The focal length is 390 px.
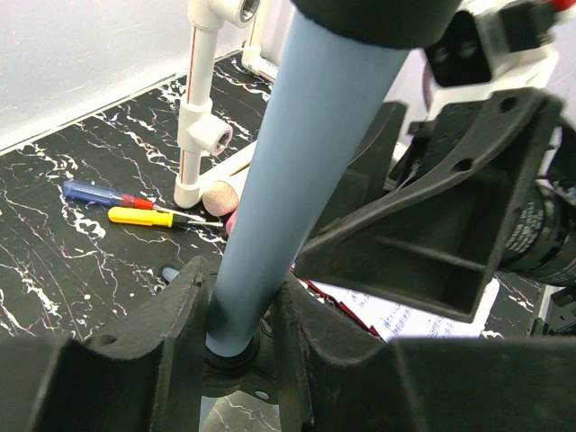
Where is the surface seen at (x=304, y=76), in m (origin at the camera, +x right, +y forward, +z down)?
(0.003, 0.064, -0.023)

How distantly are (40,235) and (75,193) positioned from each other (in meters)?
0.069

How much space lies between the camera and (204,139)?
1.356ft

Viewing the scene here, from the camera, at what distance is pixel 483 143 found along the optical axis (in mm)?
162

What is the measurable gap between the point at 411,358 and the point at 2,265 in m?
0.503

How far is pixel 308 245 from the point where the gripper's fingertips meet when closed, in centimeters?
2.8

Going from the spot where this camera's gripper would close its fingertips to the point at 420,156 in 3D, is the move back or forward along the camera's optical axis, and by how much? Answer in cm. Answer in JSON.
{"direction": "forward", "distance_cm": 8.2}

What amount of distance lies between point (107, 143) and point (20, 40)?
171mm

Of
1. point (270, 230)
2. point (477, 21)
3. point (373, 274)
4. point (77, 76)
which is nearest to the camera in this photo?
point (270, 230)

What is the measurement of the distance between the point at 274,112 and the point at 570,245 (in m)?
0.225

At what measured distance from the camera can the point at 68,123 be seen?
572 mm

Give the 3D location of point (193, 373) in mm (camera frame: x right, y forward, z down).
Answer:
(-23, 93, 39)

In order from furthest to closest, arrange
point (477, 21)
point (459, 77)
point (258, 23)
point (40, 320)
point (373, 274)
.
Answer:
point (258, 23)
point (40, 320)
point (459, 77)
point (477, 21)
point (373, 274)

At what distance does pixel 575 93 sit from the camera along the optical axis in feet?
2.085

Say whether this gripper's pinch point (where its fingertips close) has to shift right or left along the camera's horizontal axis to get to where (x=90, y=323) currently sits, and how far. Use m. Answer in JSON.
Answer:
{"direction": "left", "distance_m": 0.195}

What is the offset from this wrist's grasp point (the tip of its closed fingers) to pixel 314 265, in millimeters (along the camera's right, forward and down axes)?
(29, 3, 0)

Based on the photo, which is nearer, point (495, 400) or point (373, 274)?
point (495, 400)

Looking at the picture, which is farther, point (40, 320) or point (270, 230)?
point (40, 320)

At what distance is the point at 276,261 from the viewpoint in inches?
3.86

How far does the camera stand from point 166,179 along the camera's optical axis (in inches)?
21.94

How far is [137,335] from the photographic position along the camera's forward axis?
0.073 meters

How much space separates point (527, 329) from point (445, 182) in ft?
1.716

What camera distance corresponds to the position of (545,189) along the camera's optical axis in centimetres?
22.1

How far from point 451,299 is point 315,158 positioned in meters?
0.126

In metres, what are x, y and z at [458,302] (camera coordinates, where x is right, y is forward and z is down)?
(0.071, 0.171, 0.036)

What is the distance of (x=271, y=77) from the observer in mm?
785

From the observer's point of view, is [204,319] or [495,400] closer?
[495,400]
